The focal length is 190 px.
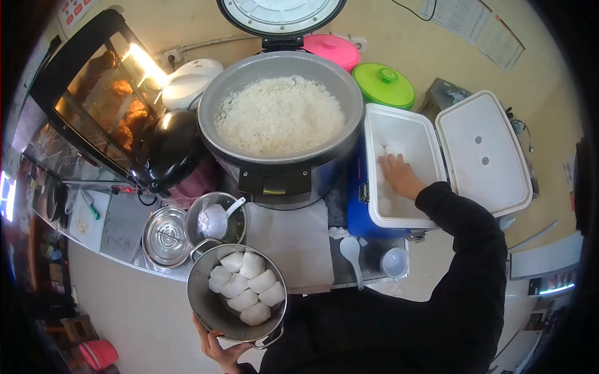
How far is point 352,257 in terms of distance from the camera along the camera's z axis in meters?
0.535

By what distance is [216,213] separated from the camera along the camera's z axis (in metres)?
0.514

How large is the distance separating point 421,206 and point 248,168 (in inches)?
14.91

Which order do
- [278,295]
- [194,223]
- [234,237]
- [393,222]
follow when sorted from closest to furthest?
1. [393,222]
2. [278,295]
3. [194,223]
4. [234,237]

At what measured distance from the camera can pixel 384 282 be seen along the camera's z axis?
0.502 metres

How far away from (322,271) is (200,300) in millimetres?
352

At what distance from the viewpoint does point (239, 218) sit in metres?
0.575

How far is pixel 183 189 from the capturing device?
48.4cm

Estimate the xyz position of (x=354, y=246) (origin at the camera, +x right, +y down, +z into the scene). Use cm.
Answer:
(18.1, 18.6, 55.1)

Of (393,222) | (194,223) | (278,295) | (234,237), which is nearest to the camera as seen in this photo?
(393,222)

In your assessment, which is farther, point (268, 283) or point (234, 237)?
point (234, 237)

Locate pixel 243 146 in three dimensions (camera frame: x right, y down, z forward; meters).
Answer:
(-0.123, -0.092, 0.440)

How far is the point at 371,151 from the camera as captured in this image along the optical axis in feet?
1.313

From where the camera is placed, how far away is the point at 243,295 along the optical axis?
1.417 feet

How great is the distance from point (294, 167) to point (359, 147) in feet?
0.732

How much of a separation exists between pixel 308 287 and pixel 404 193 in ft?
1.230

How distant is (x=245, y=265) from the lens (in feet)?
1.483

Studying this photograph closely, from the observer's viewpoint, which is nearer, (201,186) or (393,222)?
(393,222)

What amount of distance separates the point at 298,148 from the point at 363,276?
428mm

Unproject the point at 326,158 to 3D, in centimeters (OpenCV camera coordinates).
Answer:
(5.4, -4.8, 32.9)

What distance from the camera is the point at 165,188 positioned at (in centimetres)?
41.4

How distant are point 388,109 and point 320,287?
0.537 meters

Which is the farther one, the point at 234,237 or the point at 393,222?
the point at 234,237
